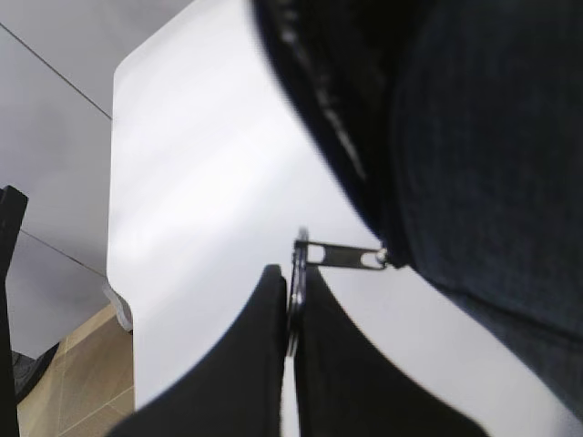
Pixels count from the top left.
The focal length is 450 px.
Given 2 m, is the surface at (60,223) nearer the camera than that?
Yes
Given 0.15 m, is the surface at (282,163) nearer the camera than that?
No
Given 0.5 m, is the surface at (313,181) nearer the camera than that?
Yes
